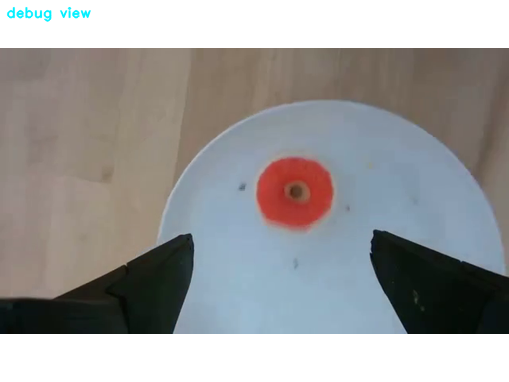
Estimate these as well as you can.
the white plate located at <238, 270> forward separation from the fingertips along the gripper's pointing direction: 53 mm.
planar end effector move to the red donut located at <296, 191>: Right 14 mm; up 3 mm.
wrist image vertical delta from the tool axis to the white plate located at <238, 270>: Down 56 mm.
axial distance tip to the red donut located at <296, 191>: 50 mm.
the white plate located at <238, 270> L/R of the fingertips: Left.
